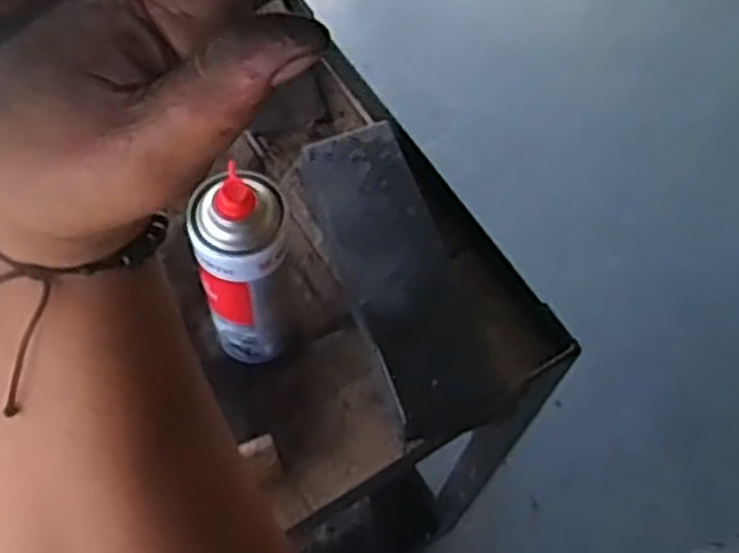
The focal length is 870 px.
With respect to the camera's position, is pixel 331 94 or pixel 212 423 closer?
pixel 212 423

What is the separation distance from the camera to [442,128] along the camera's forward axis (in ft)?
6.041

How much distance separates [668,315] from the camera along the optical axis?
165.5cm

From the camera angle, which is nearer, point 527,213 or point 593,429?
point 593,429

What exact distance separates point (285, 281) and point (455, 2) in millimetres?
1398

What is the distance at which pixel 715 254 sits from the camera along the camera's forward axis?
1702 millimetres

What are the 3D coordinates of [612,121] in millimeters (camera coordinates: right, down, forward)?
(498, -318, 1783)

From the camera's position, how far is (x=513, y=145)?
1789 mm

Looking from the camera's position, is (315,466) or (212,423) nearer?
(212,423)

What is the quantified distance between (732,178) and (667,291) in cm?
27.9

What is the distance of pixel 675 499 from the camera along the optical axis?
4.961 ft

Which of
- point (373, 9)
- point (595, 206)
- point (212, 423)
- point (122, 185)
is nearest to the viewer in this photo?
point (122, 185)

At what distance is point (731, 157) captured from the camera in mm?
1748

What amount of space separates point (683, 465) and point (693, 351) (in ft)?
0.697

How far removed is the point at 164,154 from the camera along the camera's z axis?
213 mm

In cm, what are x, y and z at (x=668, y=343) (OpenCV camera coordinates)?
(55.0, 12.2, 161.6)

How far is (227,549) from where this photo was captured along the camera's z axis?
337 mm

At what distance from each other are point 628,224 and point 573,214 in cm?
11.1

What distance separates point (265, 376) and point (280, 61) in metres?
0.547

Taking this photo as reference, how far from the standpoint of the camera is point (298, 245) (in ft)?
2.508

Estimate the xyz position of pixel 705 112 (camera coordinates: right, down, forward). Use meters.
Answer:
(0.681, -0.333, 1.765)

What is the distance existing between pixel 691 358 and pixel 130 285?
4.897 feet

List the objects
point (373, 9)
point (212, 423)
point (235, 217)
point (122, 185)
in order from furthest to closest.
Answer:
point (373, 9), point (235, 217), point (212, 423), point (122, 185)
